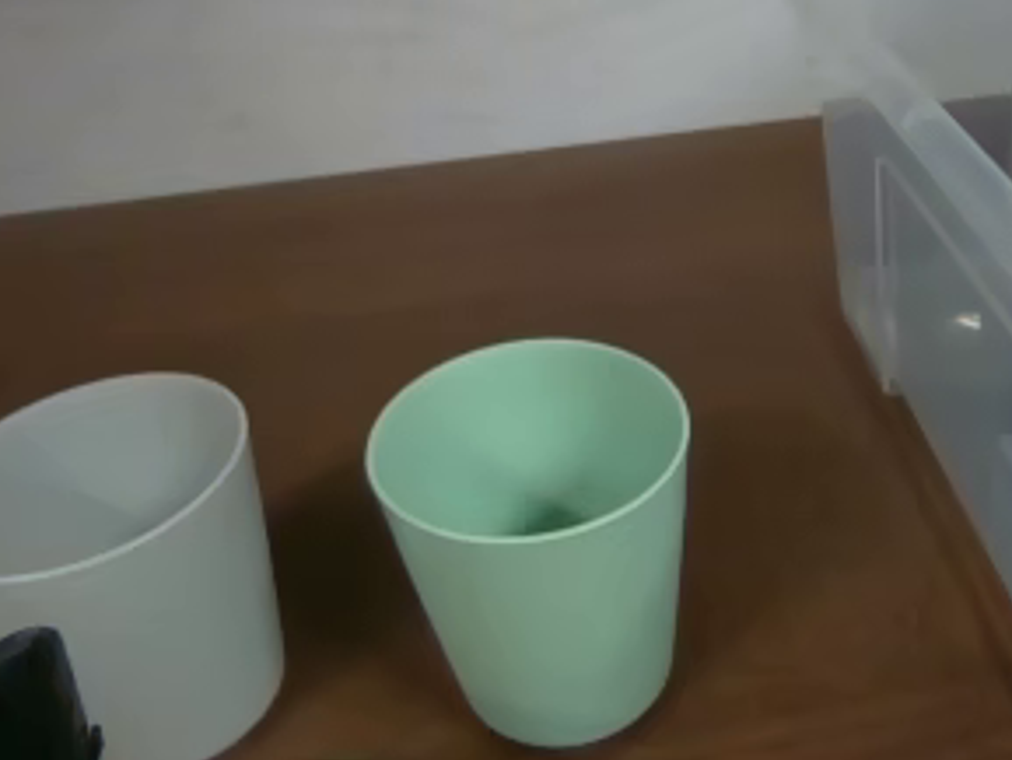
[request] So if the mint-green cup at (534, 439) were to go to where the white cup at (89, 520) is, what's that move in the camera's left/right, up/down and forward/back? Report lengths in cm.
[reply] Left 12.2 centimetres / down 2.2 centimetres / back 0.4 centimetres
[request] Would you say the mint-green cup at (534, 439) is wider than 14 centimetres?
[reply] Nope
